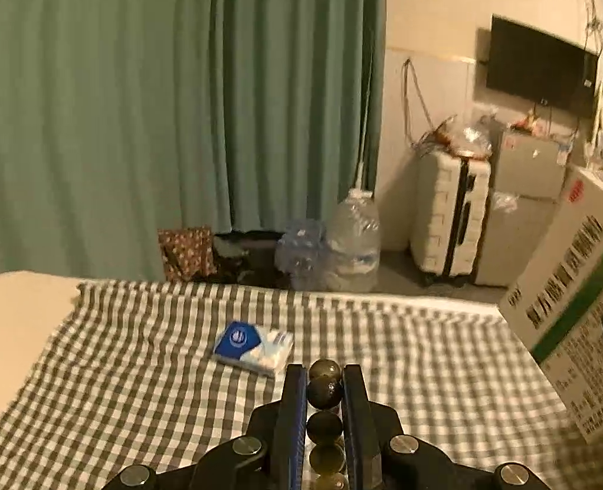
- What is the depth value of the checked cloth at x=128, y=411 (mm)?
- 299 mm.
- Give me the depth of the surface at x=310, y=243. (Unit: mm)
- The camera is 1600 mm from the surface at x=310, y=243.
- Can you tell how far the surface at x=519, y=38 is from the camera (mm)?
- Approximately 1408 mm.
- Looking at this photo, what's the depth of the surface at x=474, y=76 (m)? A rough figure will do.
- Depth: 1.60 m.
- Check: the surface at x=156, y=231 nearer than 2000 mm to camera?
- yes
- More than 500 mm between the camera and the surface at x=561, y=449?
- no
